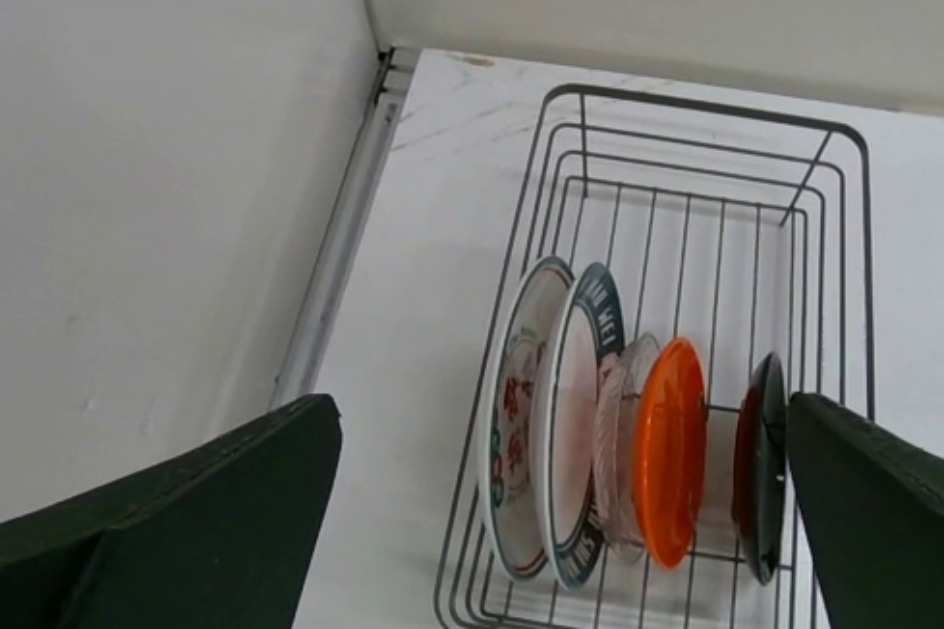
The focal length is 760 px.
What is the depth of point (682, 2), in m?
0.660
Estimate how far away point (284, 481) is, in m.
0.122
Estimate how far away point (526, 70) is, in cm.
73.2
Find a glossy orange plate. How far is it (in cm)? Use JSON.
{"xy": [668, 446], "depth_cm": 47.2}
